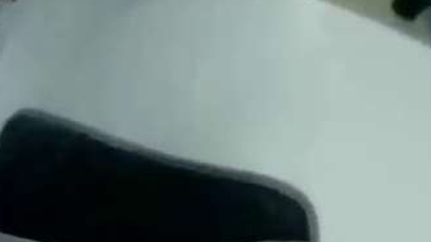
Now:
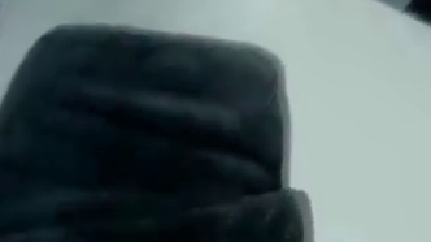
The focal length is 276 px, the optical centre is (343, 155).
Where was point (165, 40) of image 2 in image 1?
[150, 170]
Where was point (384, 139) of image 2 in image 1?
out of view
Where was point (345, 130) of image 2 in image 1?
out of view
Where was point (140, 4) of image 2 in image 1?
[124, 81]
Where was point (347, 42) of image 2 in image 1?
[420, 149]
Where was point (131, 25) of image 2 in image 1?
[108, 125]
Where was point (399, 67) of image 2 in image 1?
out of view
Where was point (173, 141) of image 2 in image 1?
out of view
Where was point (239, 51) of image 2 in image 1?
[262, 196]
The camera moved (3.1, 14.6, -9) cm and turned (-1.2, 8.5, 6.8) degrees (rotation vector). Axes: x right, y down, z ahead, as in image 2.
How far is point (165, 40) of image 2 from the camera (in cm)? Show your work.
In image 1: (150, 170)
Lens distortion: too large to triangulate
Depth ≈ 22.9 cm
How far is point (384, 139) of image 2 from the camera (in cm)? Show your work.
In image 1: out of view, so can't triangulate
Depth ≈ 32.4 cm
